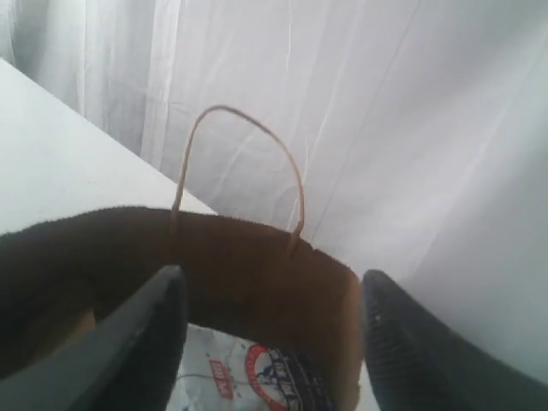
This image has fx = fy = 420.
The spot at pixel column 288, row 73 or the spot at pixel column 502, row 36: which one is farther away from the camera? Reply in plain English.
=> From the camera's viewpoint, the farther of the spot at pixel column 288, row 73 and the spot at pixel column 502, row 36 is the spot at pixel column 288, row 73.
camera to the spot at pixel column 406, row 281 distance pls
No need to be exact. Reply in plain English.
=> Looking through the camera, the spot at pixel column 406, row 281 is about 62 cm away.
Need the camera-distance difference: the spot at pixel column 449, row 216 minus the spot at pixel column 123, row 318. No need to be exact. Reply in plain English.
=> Depth-wise, the spot at pixel column 449, row 216 exceeds the spot at pixel column 123, row 318 by 47 cm.
From the camera, how far is the spot at pixel column 468, row 287? No need to be exact. Reply in plain English.
=> The spot at pixel column 468, row 287 is at a depth of 57 cm.
Depth of the spot at pixel column 429, row 323 from the viewer? No need to be exact. Reply in plain English.
=> From where the picture was taken, the spot at pixel column 429, row 323 is about 9 cm away.
The spot at pixel column 288, row 73 to the spot at pixel column 502, row 36, how far? No need to be exact. Reply in plain English.
=> The spot at pixel column 288, row 73 and the spot at pixel column 502, row 36 sit about 29 cm from each other.
